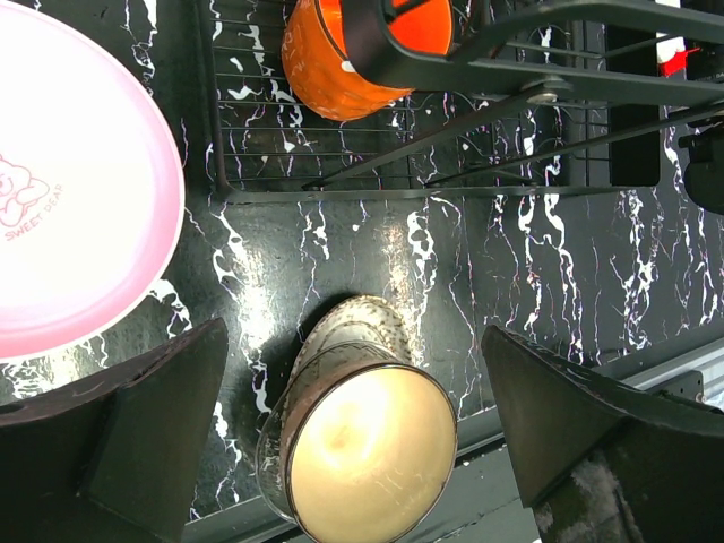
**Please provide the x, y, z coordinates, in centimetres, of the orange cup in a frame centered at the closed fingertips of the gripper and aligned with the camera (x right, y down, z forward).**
-2.3, -14.2, 12.4

